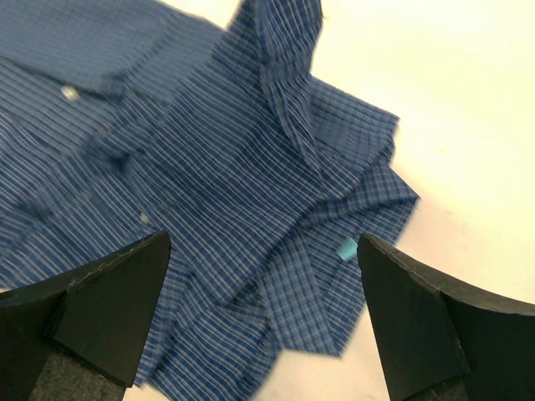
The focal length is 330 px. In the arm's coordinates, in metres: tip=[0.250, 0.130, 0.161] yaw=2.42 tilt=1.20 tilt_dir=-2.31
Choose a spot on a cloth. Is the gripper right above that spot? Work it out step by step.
Cloth: pixel (201, 134)
Going straight down, the gripper lands at: (259, 271)
Gap right in the image ~ -0.054 m
Gap up in the image ~ 0.119 m
Image right, in the arm's axes = (cos(yaw), sin(yaw)) = (cos(2.42), sin(2.42)) = (-0.751, 0.661)
Image up, in the arm's axes = (-sin(yaw), cos(yaw)) = (-0.661, -0.751)
Move = gap right * image right + gap up * image up = -0.054 * (-0.751, 0.661) + 0.119 * (-0.661, -0.751) = (-0.038, -0.125) m
New position = tip + move = (0.250, 0.130) + (-0.038, -0.125) = (0.212, 0.005) m
Distance to move = sqrt((-0.038)**2 + (-0.125)**2) = 0.131 m
Lined up (within 0.02 m)? 0.131 >= 0.02, so no
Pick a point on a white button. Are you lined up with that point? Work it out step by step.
White button: pixel (69, 91)
Going straight down, the gripper lands at: (259, 271)
Gap right in the image ~ -0.194 m
Gap up in the image ~ 0.175 m
Image right, in the arm's axes = (cos(yaw), sin(yaw)) = (cos(2.42), sin(2.42)) = (-0.751, 0.661)
Image up, in the arm's axes = (-sin(yaw), cos(yaw)) = (-0.661, -0.751)
Move = gap right * image right + gap up * image up = -0.194 * (-0.751, 0.661) + 0.175 * (-0.661, -0.751) = (0.030, -0.260) m
New position = tip + move = (0.250, 0.130) + (0.030, -0.260) = (0.280, -0.130) m
Distance to move = sqrt(0.030**2 + (-0.260)**2) = 0.262 m
Lined up (within 0.02 m)? 0.262 >= 0.02, so no
